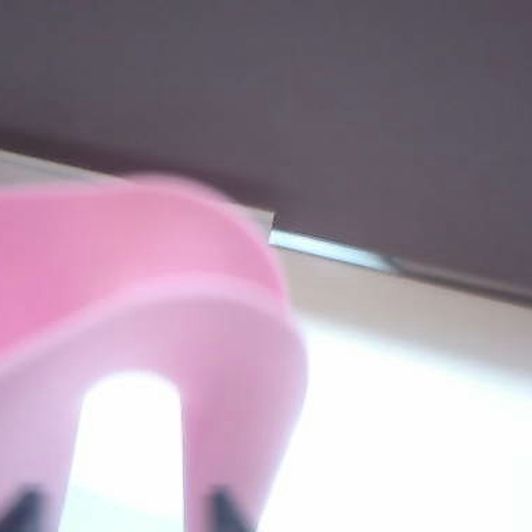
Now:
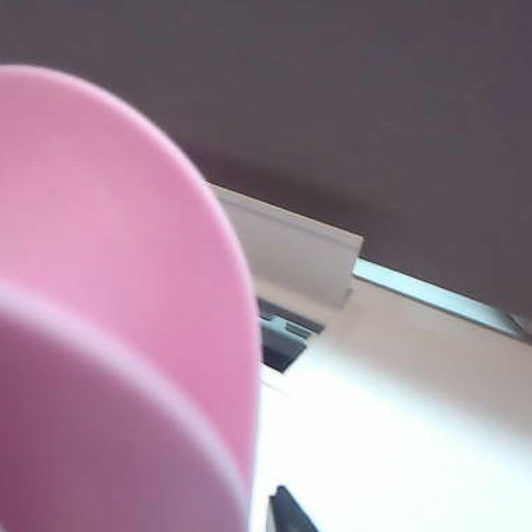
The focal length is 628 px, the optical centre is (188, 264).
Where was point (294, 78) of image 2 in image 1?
[202, 88]
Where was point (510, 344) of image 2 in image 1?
[391, 280]
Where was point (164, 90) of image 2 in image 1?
[88, 105]
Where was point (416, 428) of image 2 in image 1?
[335, 354]
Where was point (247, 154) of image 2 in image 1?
[168, 153]
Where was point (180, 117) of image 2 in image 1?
[106, 126]
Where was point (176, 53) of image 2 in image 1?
[97, 73]
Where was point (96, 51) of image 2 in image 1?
[20, 75]
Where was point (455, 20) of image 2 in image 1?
[324, 37]
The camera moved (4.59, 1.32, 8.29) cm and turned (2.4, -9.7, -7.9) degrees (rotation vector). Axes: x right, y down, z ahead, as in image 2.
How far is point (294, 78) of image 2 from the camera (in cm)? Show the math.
Same point in image 1: (202, 88)
Lens distortion: small
Without the rotation = (202, 88) rotated by (-2.4, 9.7, 7.9) degrees = (332, 124)
Disparity in y = 124 - 78 = 46 px
Pixels from centre = 124 - 264 = -140 px
Depth = (focal length × move down - pixels from centre × move ahead) / disparity = (628 × 1.32 - (-140) × 8.29) / 46 = (828.96 - (-1160.6)) / 46 = 1989.56 / 46 = 43.3 cm
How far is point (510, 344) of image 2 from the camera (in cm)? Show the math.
Same point in image 1: (391, 280)
Lens distortion: small
Without the rotation = (391, 280) rotated by (-2.4, 9.7, 7.9) degrees = (511, 346)
Disparity in y = 346 - 344 = 2 px, too small to triangulate
Depth ≈ 43.9 cm
